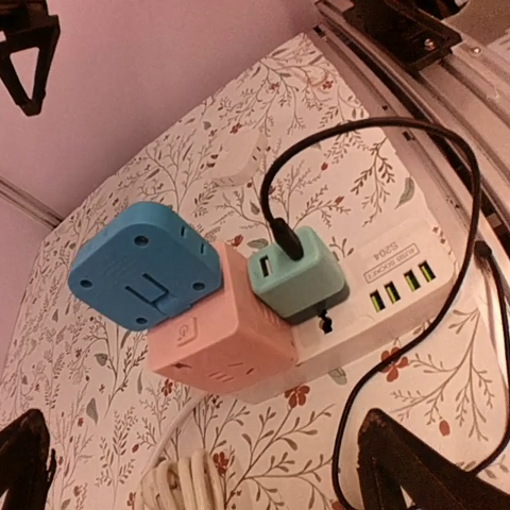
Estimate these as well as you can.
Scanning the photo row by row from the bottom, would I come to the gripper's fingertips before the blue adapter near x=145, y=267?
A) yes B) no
A) yes
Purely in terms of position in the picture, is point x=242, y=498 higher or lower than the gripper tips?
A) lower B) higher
A) lower
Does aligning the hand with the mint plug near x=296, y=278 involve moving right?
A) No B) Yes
B) Yes
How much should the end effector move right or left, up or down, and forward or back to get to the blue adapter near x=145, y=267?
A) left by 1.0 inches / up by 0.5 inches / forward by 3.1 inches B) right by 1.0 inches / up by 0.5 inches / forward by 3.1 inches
A) left by 1.0 inches / up by 0.5 inches / forward by 3.1 inches
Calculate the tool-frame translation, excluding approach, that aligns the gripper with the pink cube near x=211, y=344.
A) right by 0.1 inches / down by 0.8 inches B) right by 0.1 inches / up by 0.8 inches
A) right by 0.1 inches / down by 0.8 inches
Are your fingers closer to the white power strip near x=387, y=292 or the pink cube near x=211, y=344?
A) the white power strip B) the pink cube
B) the pink cube
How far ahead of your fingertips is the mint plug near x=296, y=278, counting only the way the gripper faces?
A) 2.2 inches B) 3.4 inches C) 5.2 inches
B) 3.4 inches
